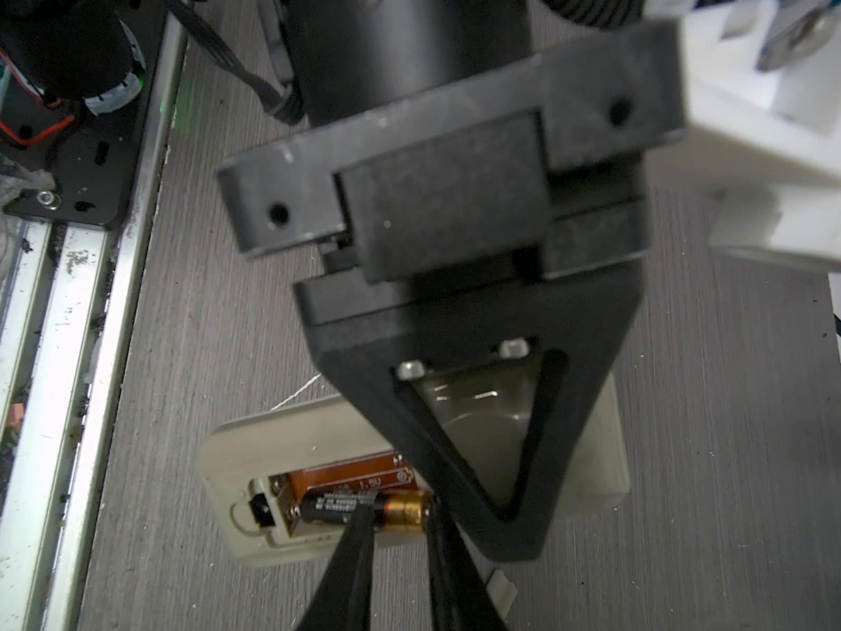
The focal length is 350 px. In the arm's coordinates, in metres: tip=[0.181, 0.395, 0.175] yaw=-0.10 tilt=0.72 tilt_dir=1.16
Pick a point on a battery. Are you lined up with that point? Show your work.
Battery: at (330, 505)
Where the gripper would land, going straight down: (393, 514)
Offset right in the image: about -0.016 m
Offset up in the image: about 0.000 m
Image right, in the arm's axes = (cos(yaw), sin(yaw)) = (cos(-0.10), sin(-0.10)) = (0.995, -0.100)
Image up, in the arm's axes = (-sin(yaw), cos(yaw)) = (0.100, 0.995)
Move = offset right * image right + offset up * image up = -0.016 * (0.995, -0.100) + 0.000 * (0.100, 0.995) = (-0.016, 0.002) m
Goal = tip + move = (0.181, 0.395) + (-0.016, 0.002) = (0.165, 0.397) m
Distance to move = sqrt((-0.016)^2 + 0.002^2) = 0.016 m
Lined up (within 0.02 m)? 0.016 < 0.02, so yes
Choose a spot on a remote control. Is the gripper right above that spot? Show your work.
Remote control: at (292, 437)
Where the gripper would land, going straight down: (393, 514)
Offset right in the image: about -0.028 m
Offset up in the image: about 0.019 m
Image right, in the arm's axes = (cos(yaw), sin(yaw)) = (cos(-0.10), sin(-0.10)) = (0.995, -0.100)
Image up, in the arm's axes = (-sin(yaw), cos(yaw)) = (0.100, 0.995)
Move = offset right * image right + offset up * image up = -0.028 * (0.995, -0.100) + 0.019 * (0.100, 0.995) = (-0.026, 0.022) m
Goal = tip + move = (0.181, 0.395) + (-0.026, 0.022) = (0.155, 0.417) m
Distance to move = sqrt((-0.026)^2 + 0.022^2) = 0.034 m
Lined up (within 0.02 m)? 0.034 >= 0.02, so no
